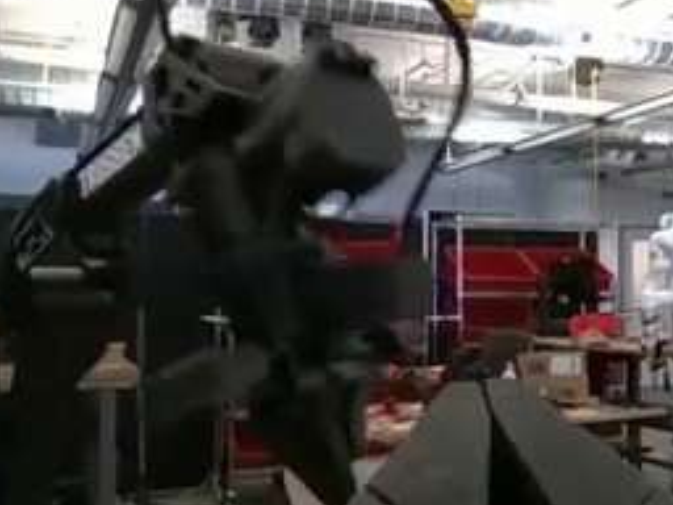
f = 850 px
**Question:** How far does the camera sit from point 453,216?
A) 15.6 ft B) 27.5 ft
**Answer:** A)

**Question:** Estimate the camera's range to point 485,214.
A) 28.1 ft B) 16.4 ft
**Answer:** B)

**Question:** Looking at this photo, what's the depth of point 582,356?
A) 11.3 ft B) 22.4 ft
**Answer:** A)

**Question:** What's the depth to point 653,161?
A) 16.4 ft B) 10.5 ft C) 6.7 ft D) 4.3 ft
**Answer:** A)

